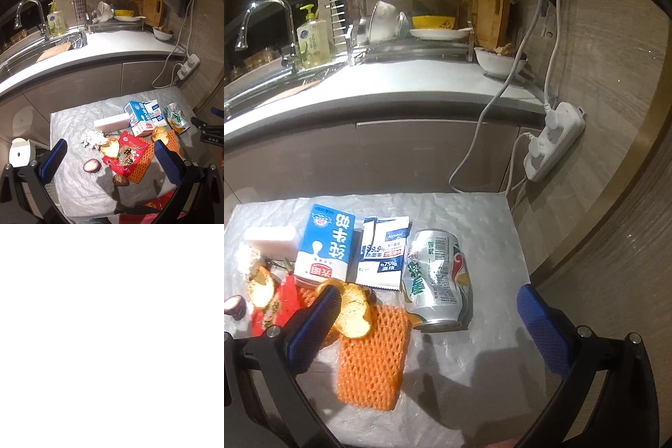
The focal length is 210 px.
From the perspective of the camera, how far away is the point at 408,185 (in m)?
0.45

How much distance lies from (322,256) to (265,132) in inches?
12.29

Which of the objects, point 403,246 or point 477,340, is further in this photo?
point 403,246

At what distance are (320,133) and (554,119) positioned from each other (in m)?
0.40

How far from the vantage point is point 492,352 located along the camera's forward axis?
8.58 inches

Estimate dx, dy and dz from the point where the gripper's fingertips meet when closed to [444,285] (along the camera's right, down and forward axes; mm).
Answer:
(7, 24, 83)

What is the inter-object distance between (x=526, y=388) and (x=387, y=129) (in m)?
0.44

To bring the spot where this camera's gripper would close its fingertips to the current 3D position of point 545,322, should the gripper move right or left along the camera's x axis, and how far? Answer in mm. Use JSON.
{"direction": "right", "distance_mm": 55}

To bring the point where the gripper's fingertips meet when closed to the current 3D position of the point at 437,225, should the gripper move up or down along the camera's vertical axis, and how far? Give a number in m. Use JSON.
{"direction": "up", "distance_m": 0.036}

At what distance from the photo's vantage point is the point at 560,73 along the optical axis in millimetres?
258

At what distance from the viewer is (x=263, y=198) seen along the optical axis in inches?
16.26

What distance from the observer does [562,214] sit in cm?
32.6

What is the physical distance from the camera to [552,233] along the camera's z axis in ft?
1.18

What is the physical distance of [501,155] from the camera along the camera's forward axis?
1.314ft

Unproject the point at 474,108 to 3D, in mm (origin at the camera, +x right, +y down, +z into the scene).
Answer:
(49, -196, 323)

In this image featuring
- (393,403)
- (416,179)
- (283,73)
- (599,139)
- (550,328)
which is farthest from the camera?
(283,73)

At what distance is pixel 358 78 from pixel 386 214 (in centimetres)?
29.9

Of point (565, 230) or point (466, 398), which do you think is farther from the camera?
point (565, 230)

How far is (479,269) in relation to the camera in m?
0.28

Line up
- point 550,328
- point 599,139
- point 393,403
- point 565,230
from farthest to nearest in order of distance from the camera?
1. point 565,230
2. point 599,139
3. point 393,403
4. point 550,328

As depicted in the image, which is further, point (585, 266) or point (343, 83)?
point (343, 83)

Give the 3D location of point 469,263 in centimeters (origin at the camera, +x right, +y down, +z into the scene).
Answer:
(3.0, 5.4, 28.8)

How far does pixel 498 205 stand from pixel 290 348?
0.35 m

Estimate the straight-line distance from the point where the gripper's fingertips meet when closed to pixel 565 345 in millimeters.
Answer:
87

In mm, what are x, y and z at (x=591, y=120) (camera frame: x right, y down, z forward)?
(208, -146, 226)

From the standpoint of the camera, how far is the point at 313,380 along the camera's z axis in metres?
0.16

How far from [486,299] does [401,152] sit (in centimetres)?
29.3
